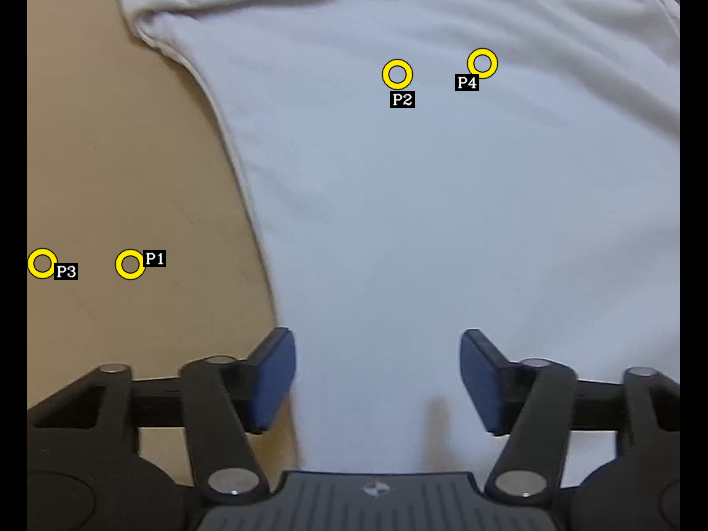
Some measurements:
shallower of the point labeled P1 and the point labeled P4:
The point labeled P1
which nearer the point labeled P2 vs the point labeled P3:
The point labeled P3
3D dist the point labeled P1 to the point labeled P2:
19 cm
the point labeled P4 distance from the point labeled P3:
29 cm
